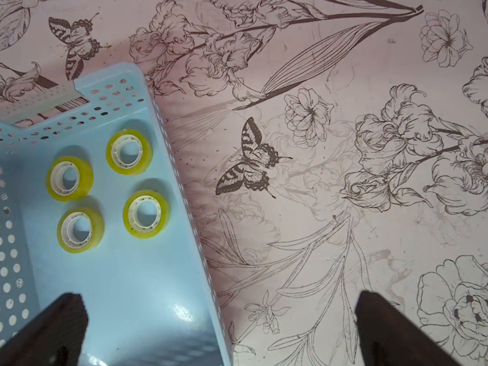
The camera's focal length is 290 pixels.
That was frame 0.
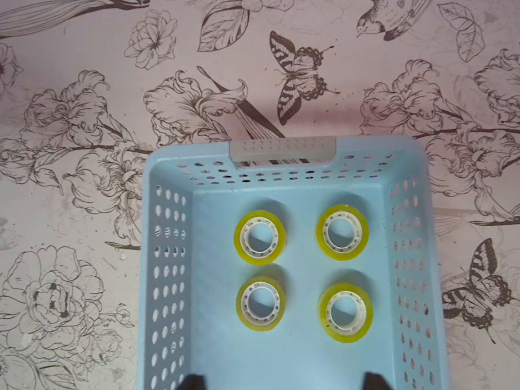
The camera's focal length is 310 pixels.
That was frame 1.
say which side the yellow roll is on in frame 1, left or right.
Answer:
right
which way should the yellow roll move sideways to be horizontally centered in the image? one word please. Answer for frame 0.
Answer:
right
